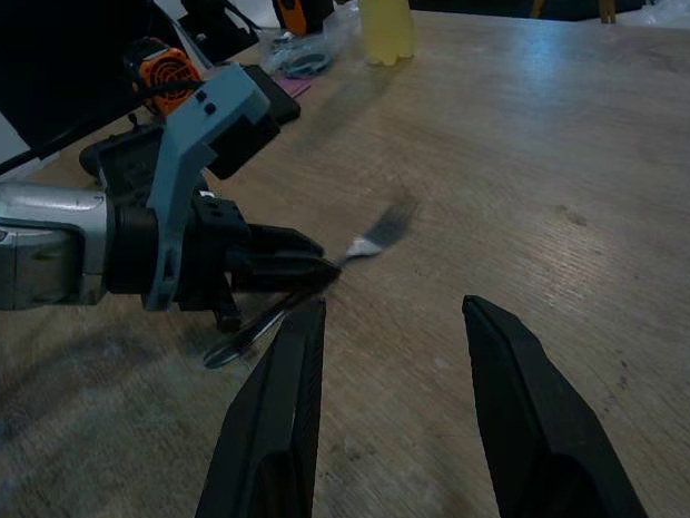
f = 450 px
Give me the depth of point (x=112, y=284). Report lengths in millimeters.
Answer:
Its depth is about 218 mm.
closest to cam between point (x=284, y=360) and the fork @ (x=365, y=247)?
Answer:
Point (x=284, y=360), I think.
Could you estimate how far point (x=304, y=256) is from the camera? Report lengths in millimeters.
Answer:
Roughly 266 mm from the viewpoint.
